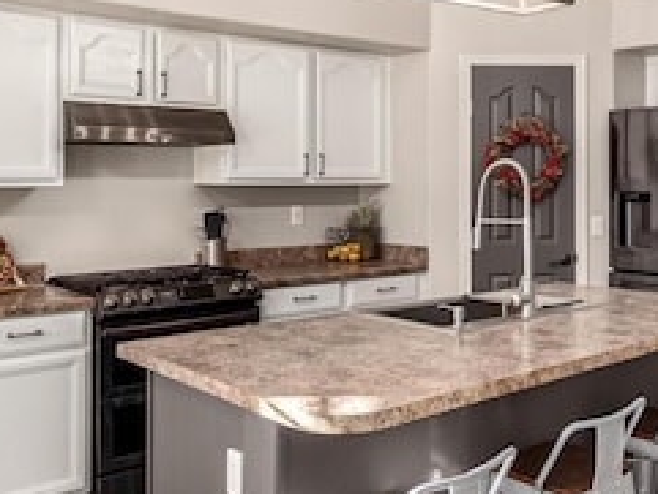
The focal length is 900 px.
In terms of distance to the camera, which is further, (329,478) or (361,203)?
(361,203)

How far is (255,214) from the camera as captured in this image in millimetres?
5181

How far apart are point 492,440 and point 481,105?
287cm

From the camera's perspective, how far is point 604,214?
5.13m

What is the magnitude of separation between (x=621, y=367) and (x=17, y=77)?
108 inches

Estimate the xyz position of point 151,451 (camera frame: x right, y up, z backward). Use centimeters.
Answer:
(-49, -58, -275)

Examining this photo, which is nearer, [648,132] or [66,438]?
[66,438]

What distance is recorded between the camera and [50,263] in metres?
4.47

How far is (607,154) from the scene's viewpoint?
5.09 meters

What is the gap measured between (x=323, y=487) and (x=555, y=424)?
940 mm

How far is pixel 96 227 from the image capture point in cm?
460

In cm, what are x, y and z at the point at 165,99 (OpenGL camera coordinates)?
(-76, 72, -442)

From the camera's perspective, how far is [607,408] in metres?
3.03

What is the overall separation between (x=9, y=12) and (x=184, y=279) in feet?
4.53

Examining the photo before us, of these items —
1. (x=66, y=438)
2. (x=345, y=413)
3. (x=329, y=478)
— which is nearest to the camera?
(x=345, y=413)

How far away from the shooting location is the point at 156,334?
13.5 ft

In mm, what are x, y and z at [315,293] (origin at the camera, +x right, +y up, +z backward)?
(-50, -233, -4782)

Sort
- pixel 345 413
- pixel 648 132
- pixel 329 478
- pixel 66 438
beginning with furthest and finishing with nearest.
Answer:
1. pixel 648 132
2. pixel 66 438
3. pixel 329 478
4. pixel 345 413

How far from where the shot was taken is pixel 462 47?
511cm

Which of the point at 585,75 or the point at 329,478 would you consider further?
the point at 585,75

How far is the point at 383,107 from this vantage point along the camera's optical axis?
527cm

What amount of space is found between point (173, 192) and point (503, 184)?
182 centimetres

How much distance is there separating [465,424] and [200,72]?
258 centimetres
